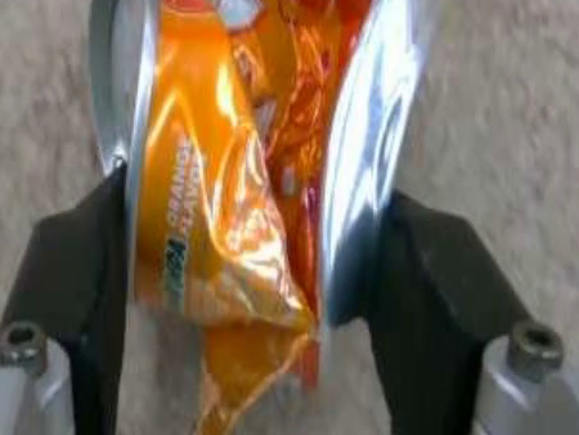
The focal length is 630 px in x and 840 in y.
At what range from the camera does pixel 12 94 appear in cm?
14.1

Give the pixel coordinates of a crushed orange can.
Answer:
[247,192]

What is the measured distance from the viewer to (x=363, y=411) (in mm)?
140

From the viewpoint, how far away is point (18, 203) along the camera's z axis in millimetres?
137

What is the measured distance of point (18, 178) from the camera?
0.138m

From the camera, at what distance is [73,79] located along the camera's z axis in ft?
0.468

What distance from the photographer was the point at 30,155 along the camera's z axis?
0.139m
